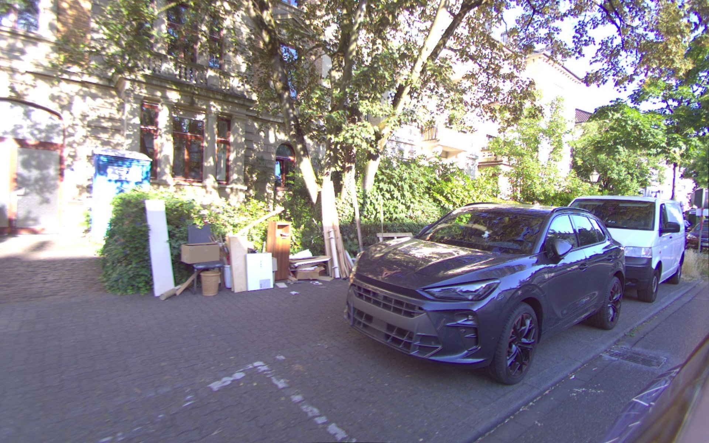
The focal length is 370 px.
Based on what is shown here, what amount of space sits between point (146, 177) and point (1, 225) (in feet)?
15.7

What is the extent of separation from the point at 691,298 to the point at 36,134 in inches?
652

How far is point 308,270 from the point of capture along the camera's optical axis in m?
6.85

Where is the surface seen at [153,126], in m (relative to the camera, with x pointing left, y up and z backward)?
(6.13, 2.74, -11.44)

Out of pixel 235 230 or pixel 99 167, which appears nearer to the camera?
pixel 235 230

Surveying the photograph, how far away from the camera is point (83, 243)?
31.4ft

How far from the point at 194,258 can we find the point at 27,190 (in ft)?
28.5

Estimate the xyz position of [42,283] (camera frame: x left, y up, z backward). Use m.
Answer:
(4.73, -0.98, -5.64)

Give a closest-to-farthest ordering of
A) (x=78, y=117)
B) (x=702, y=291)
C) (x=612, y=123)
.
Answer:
(x=702, y=291) → (x=612, y=123) → (x=78, y=117)

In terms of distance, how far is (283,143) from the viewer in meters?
16.3

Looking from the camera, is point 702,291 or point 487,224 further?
point 702,291

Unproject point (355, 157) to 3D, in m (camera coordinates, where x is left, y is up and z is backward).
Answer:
(-0.12, 1.21, -7.75)

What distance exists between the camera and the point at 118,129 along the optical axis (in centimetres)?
1152

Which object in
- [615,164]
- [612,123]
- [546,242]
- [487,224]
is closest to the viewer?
[546,242]

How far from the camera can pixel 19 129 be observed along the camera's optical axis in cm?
1043

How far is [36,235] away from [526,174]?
21.8 metres

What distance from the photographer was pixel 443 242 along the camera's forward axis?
395cm

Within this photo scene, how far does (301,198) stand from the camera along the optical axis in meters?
9.12

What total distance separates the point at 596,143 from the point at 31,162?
17007 millimetres

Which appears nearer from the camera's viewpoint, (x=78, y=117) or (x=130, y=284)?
(x=130, y=284)

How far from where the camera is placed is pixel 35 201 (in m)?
10.7

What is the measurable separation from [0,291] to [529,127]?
19447 millimetres

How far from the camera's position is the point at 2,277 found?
228 inches
